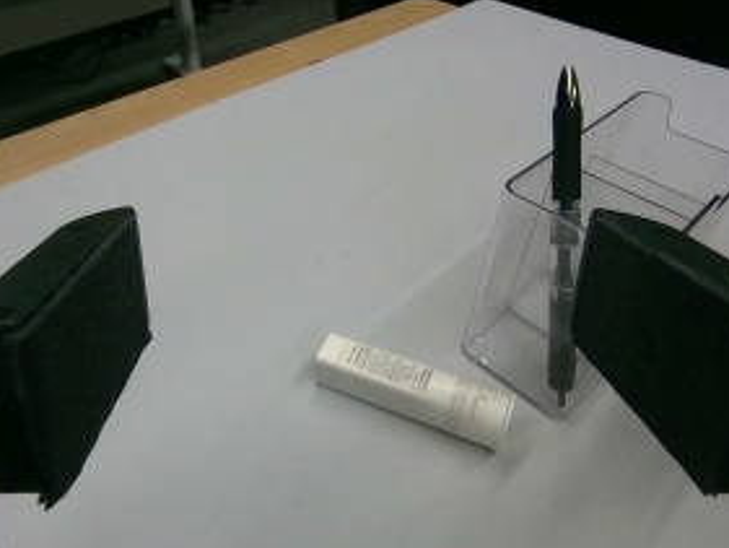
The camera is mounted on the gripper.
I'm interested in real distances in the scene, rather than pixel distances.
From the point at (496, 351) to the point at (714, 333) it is 18.8cm.
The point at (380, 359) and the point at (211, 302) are 10.5cm apart.
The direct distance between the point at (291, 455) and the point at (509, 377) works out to 10.8cm.
